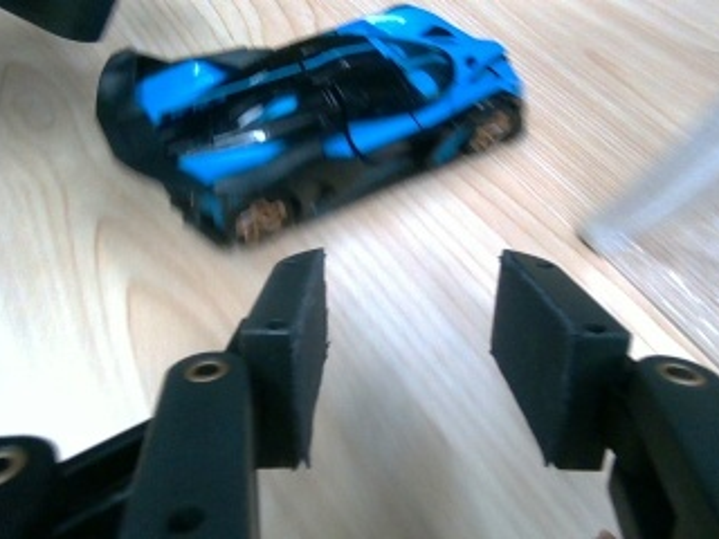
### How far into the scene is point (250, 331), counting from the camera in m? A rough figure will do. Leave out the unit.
0.07

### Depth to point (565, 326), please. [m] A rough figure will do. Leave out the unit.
0.07

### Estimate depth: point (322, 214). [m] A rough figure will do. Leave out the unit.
0.17

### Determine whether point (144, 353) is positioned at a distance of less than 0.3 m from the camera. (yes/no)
yes

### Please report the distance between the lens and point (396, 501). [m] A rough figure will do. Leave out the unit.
0.12

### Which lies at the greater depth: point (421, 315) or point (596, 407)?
point (421, 315)

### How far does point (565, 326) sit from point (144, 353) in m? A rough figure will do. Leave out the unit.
0.11

